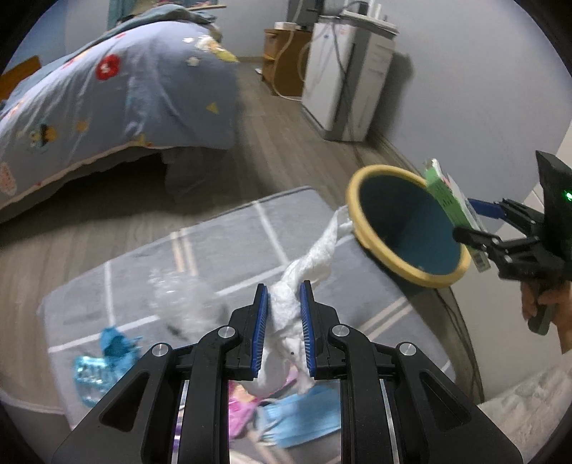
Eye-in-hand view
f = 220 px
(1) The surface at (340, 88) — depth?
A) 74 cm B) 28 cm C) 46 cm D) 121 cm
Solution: A
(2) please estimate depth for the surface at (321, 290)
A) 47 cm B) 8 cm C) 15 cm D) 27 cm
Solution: D
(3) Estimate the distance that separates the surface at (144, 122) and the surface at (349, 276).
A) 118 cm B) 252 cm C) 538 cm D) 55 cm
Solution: D
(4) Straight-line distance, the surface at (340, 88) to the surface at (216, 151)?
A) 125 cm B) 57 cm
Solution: B
